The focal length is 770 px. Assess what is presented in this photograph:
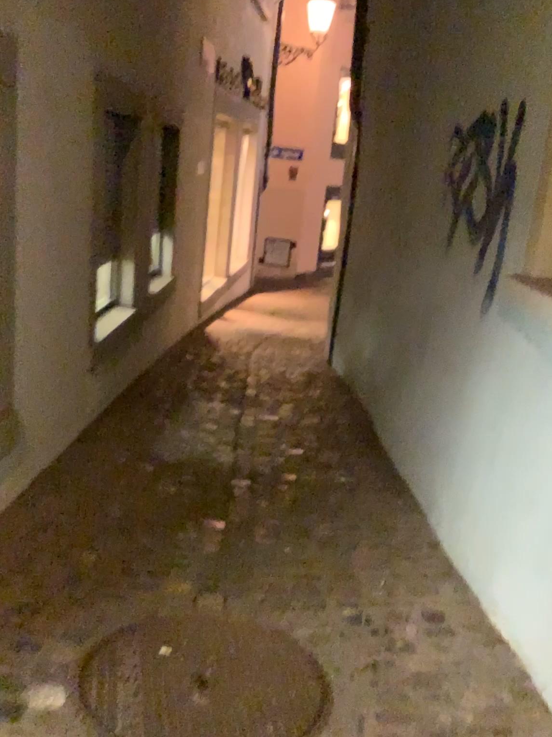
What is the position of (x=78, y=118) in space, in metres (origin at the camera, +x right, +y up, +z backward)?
(-0.87, 1.11, -3.45)

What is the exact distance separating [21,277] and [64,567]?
42.7 inches

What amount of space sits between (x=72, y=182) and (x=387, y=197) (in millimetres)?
2177

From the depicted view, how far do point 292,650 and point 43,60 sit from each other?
2.29 metres

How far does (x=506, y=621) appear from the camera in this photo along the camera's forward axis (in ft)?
7.93

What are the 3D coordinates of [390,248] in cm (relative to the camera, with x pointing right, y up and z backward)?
(71, 74, -475)

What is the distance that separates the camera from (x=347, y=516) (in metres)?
3.41

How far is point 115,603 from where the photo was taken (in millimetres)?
2515

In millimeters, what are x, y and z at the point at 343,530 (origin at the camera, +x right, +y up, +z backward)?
(287, -689, -3257)

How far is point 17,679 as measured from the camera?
205 centimetres

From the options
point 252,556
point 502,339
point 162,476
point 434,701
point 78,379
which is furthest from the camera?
point 78,379

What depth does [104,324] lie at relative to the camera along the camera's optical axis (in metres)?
4.54

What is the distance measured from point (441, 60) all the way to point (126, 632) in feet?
10.3

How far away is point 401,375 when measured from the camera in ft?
13.7

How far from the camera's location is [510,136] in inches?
110

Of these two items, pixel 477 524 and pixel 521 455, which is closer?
pixel 521 455

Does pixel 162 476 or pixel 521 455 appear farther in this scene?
pixel 162 476

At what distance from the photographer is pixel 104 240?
4506 mm

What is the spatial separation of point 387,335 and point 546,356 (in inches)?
91.4

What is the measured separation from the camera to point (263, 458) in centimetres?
409

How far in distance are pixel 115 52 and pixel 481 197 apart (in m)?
2.09

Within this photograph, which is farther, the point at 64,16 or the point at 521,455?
the point at 64,16

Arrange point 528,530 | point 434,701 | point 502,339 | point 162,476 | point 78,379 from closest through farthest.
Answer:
point 434,701 < point 528,530 < point 502,339 < point 162,476 < point 78,379
